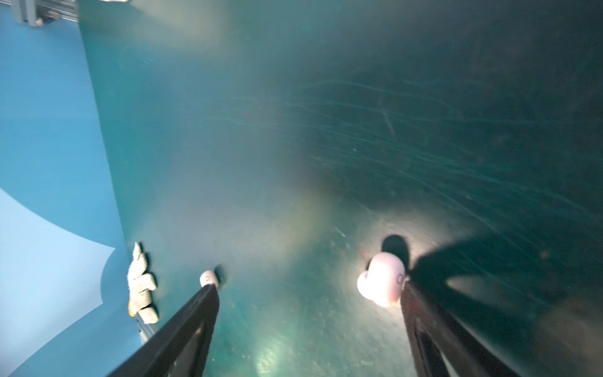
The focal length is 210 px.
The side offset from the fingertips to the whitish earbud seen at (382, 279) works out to 3.7 cm to the right.
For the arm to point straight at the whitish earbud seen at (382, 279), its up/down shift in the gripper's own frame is 0.3 cm up.
